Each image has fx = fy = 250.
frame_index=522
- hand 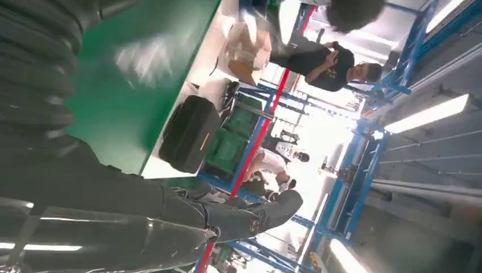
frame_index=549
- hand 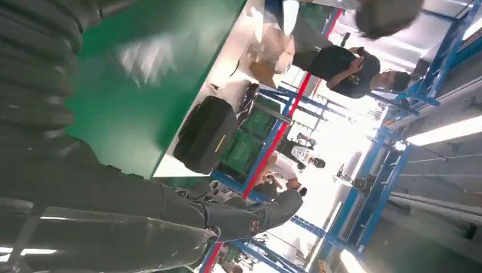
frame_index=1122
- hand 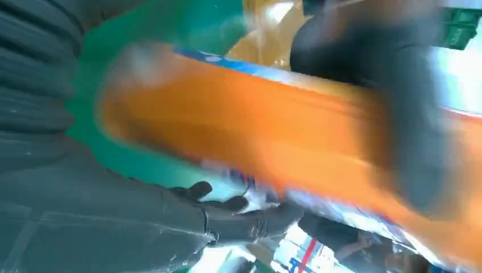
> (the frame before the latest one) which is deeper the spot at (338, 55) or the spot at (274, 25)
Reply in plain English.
I think the spot at (338, 55).
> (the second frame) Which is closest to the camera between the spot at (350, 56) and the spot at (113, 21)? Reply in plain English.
Closer: the spot at (113, 21)
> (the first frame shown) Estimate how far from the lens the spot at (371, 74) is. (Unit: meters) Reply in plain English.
Estimated at 2.32 m.
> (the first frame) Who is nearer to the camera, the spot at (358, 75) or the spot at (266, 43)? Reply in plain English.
The spot at (266, 43) is nearer the lens.
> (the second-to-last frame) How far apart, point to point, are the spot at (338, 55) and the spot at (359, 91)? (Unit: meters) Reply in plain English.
It's about 0.44 m.
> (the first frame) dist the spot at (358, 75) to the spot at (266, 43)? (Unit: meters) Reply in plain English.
roughly 1.64 m
